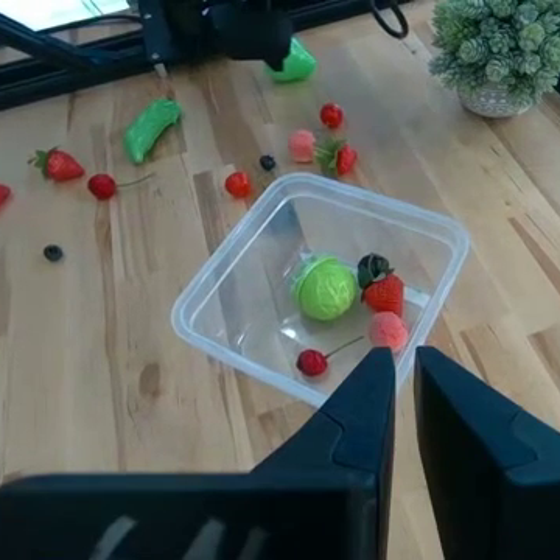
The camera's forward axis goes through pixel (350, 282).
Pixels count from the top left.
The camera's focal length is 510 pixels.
Operator: Locate the green ball in 3D relative to the camera. Output x, y, z in inches, where the axes are x right, y down, z forward.
Robot: (-0.9, 0.0, 15.3)
